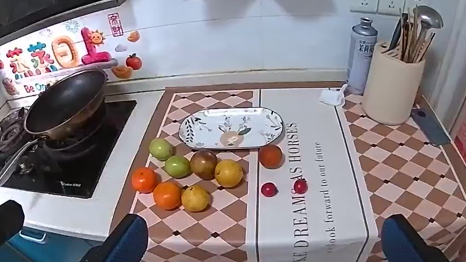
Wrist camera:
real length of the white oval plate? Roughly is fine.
278 millimetres
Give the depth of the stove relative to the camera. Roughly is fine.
659 millimetres
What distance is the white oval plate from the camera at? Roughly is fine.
754 millimetres
